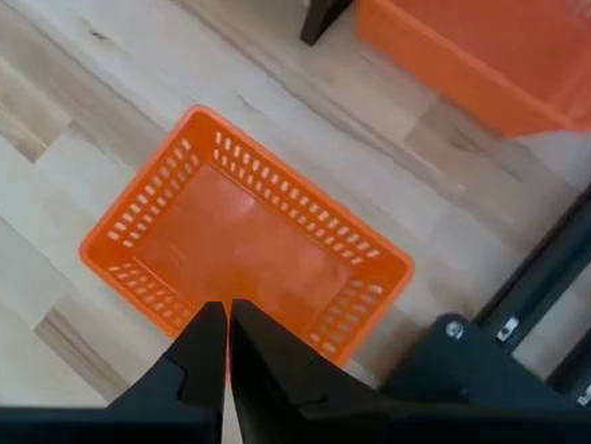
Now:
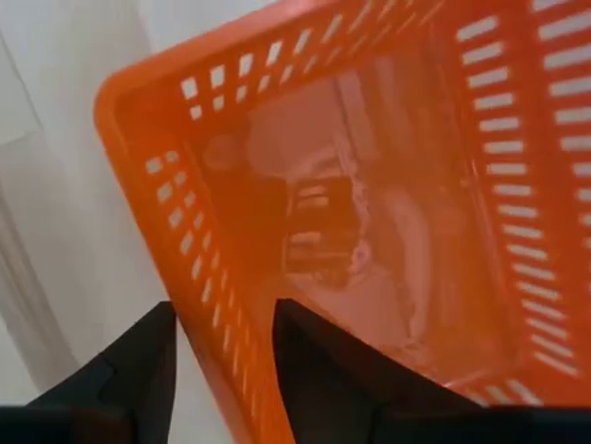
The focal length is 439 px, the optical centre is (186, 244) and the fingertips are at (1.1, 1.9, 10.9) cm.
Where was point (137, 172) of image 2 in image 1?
[116, 281]
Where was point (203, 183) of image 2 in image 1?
[151, 267]
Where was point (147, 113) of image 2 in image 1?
[104, 252]
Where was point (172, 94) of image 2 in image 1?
[108, 240]
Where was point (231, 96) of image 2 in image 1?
[138, 224]
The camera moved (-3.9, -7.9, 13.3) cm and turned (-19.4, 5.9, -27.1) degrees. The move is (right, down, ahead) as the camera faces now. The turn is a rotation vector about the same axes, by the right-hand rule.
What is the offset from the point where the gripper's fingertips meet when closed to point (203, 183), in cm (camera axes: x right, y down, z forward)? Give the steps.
Match in image 1: (151, 267)
Lens distortion: small
Without the rotation = (151, 267) rotated by (19.4, -5.9, 27.1) degrees = (133, 88)
Parallax in y = 88 - 183 = -95 px
Pixels from centre = 88 - 244 = -156 px
Depth = (focal length * move down - pixels from centre * move ahead) / parallax = (439 * (-7.9) - (-156) * 13.3) / (-95) = (-3468.1 - (-2074.8)) / (-95) = -1393.3 / (-95) = 14.7 cm
Right of the camera = (x - centre x) * depth / focal length = (203 - 186) * 14.7 / 439 = 0.6 cm
Down from the camera = (y - centre y) * depth / focal length = (183 - 244) * 14.7 / 439 = -2.0 cm
From the fingertips = (right, down, depth) - fingertips = (0.6, -2.0, 14.7) - (1.1, 1.9, 10.9) = (-0.5, -3.9, 3.8) cm
Is that point where the fingertips would close? no
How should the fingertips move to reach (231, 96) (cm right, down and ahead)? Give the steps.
Match in image 1: (138, 224)
Lens distortion: small
Without the rotation = (138, 224) rotated by (19.4, -5.9, 27.1) degrees = (140, 37)
Parallax in x = 140 - 231 = -91 px
Pixels from centre = 140 - 186 = -46 px
Depth = (focal length * move right - pixels from centre * move ahead) / parallax = (439 * (-3.9) - (-46) * 13.3) / (-91) = (-1712.1 - (-611.8)) / (-91) = -1100.3 / (-91) = 12.1 cm
Right of the camera = (x - centre x) * depth / focal length = (231 - 186) * 12.1 / 439 = 1.2 cm
Down from the camera = (y - centre y) * depth / focal length = (96 - 244) * 12.1 / 439 = -4.1 cm
From the fingertips = (right, down, depth) - fingertips = (1.2, -4.1, 12.1) - (1.1, 1.9, 10.9) = (0.1, -6.0, 1.2) cm
Is that point where the fingertips would close? no
